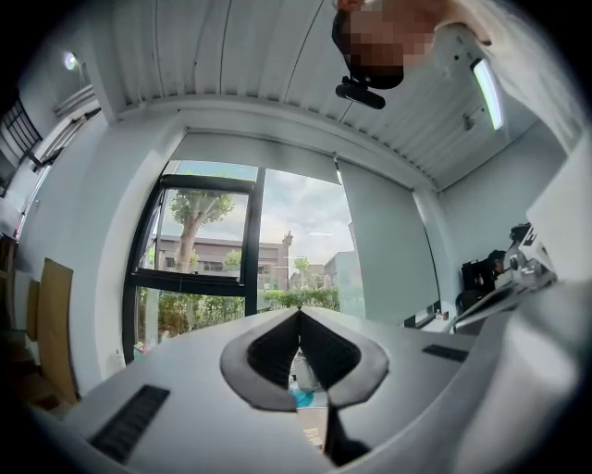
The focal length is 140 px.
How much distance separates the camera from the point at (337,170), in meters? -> approx. 1.504 meters
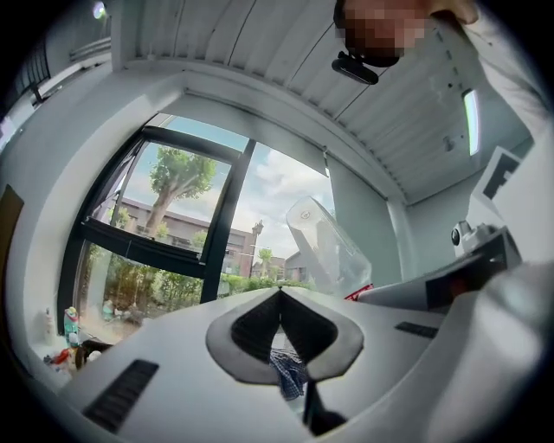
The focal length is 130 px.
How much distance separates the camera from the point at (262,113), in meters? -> approx. 1.162 meters
